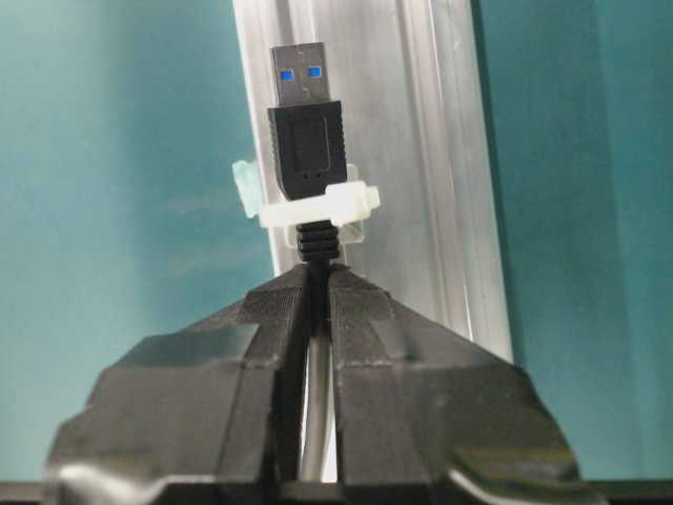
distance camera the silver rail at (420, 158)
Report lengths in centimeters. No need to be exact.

~18 cm

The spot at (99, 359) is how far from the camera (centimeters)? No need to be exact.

~21 cm

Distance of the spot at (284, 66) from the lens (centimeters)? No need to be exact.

~16 cm

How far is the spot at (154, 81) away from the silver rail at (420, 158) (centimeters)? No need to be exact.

~8 cm

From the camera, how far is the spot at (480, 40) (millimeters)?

~200 mm

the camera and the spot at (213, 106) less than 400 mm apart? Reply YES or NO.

YES

